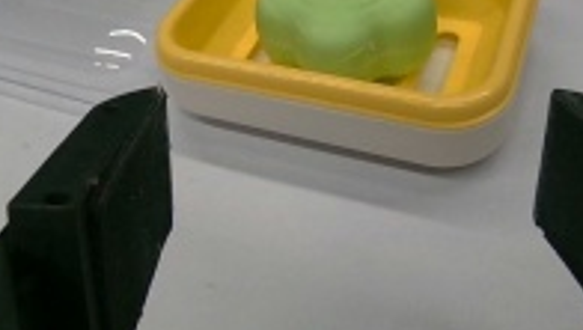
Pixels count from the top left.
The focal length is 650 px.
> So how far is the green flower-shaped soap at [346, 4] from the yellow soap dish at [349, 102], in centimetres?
3.6 cm
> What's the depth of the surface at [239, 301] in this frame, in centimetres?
20.5 cm
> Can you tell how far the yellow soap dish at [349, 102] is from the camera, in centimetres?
20.6 cm
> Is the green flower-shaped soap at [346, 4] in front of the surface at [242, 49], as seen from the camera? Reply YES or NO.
YES
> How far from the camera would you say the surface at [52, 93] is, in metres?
0.280 m
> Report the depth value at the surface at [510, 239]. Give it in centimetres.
20.5 cm
